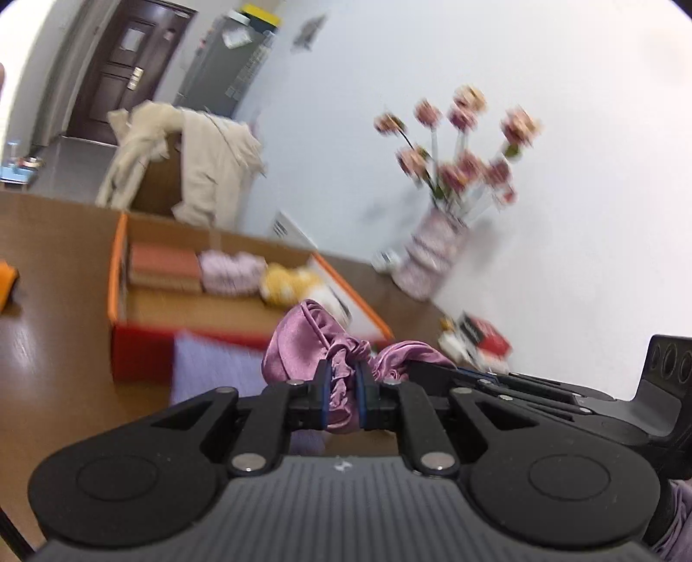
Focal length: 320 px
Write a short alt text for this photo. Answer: A black gripper holds a bunched mauve cloth above a brown table, with an open box and a vase of flowers behind it.
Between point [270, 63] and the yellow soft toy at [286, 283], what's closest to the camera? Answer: yellow soft toy at [286, 283]
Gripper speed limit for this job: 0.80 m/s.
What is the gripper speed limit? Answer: 0.80 m/s
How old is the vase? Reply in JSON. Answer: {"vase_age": null, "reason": "can't be told from the photo"}
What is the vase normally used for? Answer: Holding flowers
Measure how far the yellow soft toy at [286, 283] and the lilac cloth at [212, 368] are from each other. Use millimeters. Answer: 239
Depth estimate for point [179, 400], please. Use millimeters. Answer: 206
